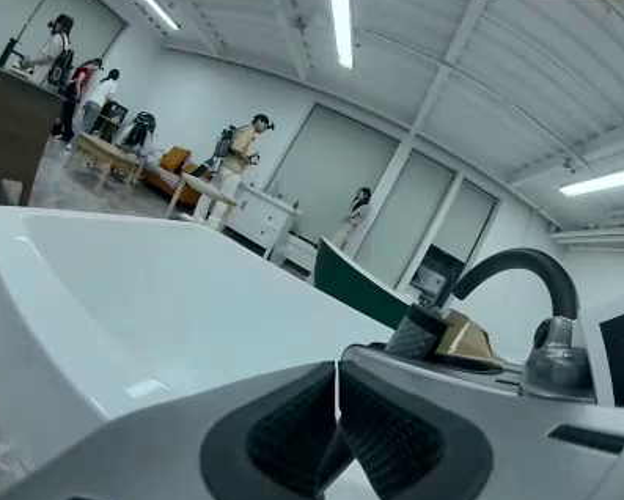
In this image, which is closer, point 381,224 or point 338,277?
point 338,277

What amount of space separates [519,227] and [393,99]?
2843mm

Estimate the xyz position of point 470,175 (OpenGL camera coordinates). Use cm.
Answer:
(248.7, 118.9, -317.0)

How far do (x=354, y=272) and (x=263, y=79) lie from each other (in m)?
3.858

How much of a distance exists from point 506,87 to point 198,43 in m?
5.215

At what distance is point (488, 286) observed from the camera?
3137mm

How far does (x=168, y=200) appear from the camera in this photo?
351.0 centimetres

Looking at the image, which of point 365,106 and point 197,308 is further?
point 365,106

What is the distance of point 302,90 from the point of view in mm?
3631

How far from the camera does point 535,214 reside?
292.4cm

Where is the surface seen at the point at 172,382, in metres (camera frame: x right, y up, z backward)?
(-0.393, -0.366, -0.569)

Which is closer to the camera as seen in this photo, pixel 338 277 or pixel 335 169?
pixel 338 277

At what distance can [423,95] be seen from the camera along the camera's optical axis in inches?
100.21

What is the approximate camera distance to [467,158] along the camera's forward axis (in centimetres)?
298.5

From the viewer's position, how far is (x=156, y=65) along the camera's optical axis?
3.964 meters

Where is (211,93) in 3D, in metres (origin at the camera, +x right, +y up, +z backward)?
(-1.928, 2.896, -3.833)

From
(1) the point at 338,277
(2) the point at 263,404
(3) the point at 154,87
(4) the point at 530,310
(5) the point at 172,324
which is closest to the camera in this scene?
(2) the point at 263,404

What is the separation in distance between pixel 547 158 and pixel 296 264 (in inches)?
150.23

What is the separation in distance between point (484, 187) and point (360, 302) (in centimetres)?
289.0

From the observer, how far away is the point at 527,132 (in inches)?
76.09

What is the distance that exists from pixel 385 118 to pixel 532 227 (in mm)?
3026

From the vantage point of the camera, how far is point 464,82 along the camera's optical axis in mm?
1926

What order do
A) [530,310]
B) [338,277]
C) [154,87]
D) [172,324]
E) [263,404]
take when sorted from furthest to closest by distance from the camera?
[154,87], [530,310], [338,277], [172,324], [263,404]
